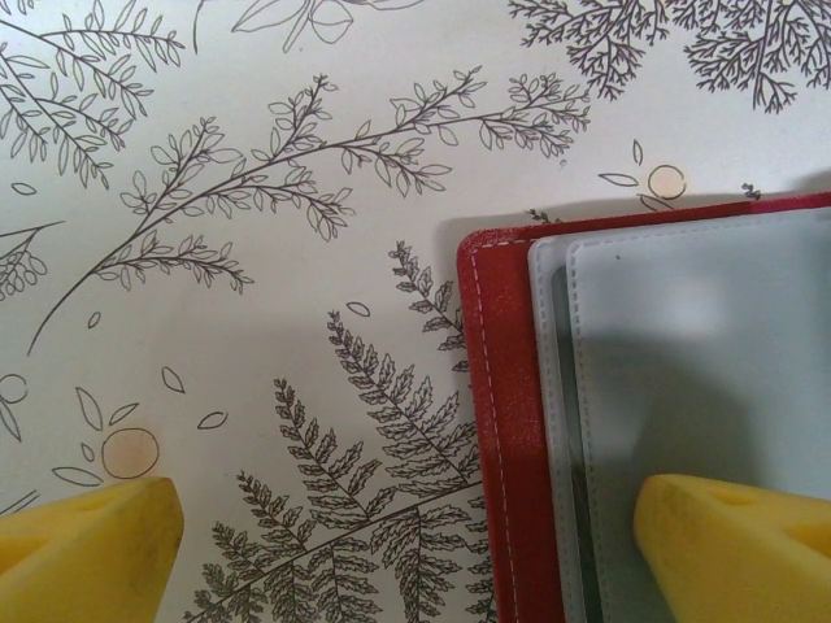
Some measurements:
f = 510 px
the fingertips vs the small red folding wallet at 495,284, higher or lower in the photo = lower
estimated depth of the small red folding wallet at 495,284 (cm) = 9.6
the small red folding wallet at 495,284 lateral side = right
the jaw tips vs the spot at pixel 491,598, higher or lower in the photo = higher
